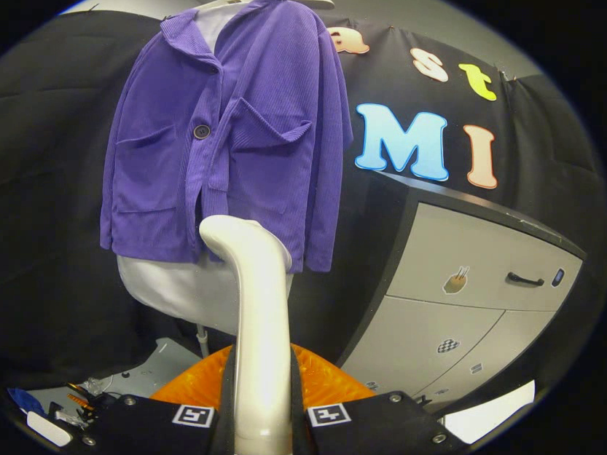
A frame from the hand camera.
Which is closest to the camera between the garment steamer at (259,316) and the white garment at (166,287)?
the garment steamer

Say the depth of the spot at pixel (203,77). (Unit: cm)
approx. 24.5 centimetres

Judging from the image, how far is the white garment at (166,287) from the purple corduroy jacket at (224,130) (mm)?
approx. 272 millimetres

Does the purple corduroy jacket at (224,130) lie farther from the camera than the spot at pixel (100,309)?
no

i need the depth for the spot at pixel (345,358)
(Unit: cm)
approx. 35.1 centimetres

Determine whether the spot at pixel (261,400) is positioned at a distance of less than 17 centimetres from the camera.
yes

